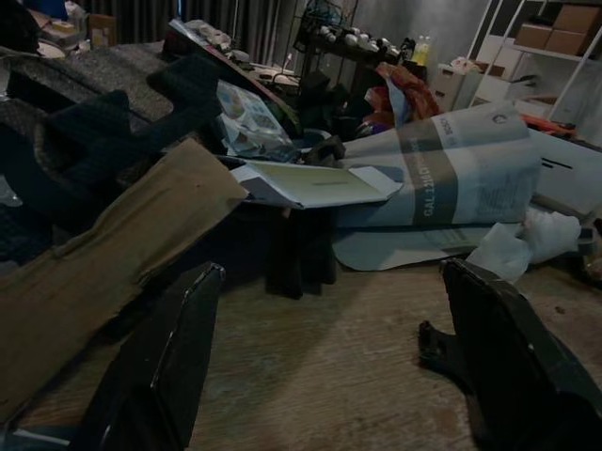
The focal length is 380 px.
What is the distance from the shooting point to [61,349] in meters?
0.13

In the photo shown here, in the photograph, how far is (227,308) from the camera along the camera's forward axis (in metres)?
0.20

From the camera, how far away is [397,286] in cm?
25.0

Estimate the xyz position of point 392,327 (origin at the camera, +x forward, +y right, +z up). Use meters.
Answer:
(0.212, 0.048, -0.058)

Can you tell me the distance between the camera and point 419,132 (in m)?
0.36

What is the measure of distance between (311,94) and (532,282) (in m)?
0.29

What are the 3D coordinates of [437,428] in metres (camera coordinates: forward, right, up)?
(0.161, 0.055, -0.087)

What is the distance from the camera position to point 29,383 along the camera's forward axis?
12.2 cm

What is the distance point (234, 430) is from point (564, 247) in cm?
30.0

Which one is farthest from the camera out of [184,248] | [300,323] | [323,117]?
[323,117]

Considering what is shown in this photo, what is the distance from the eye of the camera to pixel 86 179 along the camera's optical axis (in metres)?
0.17

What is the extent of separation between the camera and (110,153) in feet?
0.56

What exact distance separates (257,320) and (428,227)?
0.19 metres

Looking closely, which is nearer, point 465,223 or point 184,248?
point 184,248

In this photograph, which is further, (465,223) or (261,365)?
(465,223)

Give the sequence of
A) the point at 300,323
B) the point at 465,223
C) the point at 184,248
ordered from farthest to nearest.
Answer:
the point at 465,223, the point at 300,323, the point at 184,248

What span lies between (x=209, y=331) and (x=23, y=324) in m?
0.07

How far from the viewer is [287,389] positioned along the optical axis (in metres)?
0.16

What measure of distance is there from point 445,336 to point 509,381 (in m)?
0.14

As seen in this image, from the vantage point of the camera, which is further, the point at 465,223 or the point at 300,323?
the point at 465,223

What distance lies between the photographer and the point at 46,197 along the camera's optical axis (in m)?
0.15

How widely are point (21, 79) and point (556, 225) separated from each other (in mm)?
376

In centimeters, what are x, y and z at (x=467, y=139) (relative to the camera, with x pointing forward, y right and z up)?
(34.5, 14.6, 7.4)
